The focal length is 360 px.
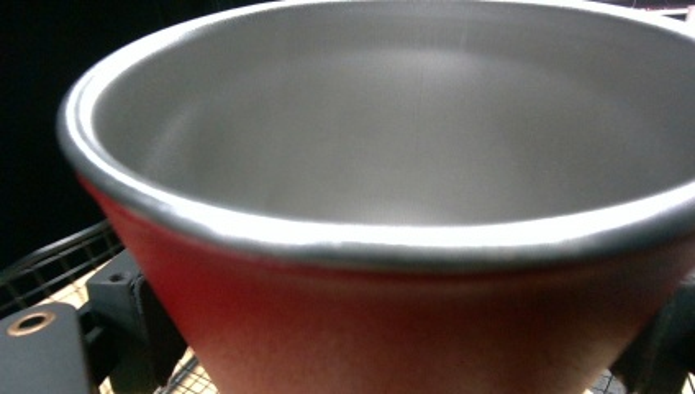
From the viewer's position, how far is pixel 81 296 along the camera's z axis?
1.303 ft

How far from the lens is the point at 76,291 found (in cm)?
40.7

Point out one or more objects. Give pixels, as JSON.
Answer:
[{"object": "cup", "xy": [394, 204]}]
